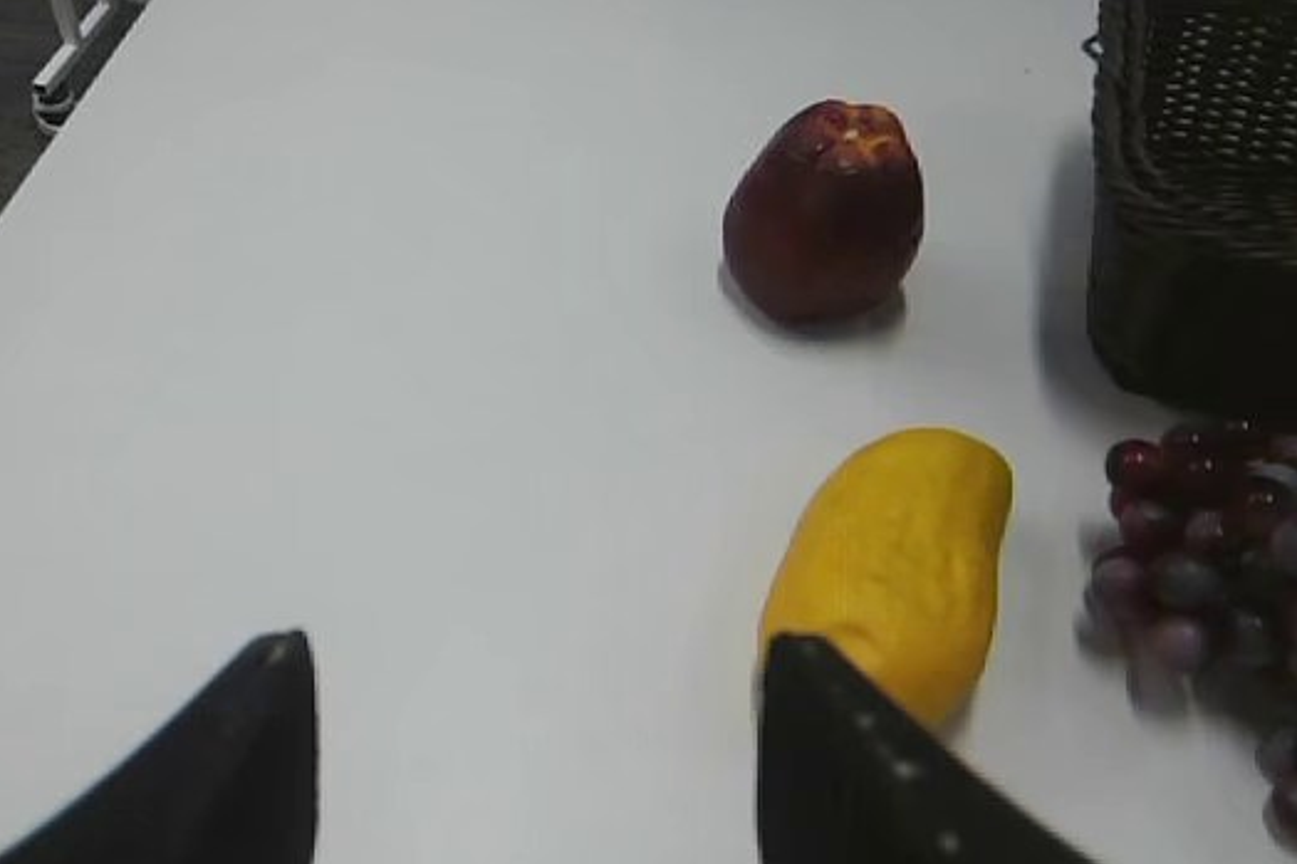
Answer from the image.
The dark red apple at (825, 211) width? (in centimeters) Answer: 7.0 cm.
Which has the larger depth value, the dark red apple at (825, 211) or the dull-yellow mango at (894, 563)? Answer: The dark red apple.
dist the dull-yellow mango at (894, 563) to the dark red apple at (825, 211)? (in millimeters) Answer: 135 mm.
